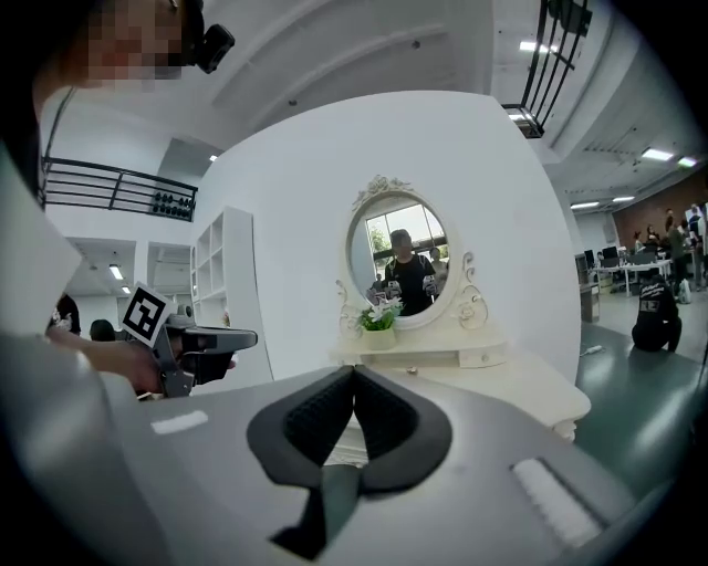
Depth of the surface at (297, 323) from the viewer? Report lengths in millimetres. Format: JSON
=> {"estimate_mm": 1019}
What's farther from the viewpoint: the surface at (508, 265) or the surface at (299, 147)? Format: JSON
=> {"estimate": "surface at (299, 147)"}
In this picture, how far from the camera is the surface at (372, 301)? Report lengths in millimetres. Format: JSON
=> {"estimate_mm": 782}
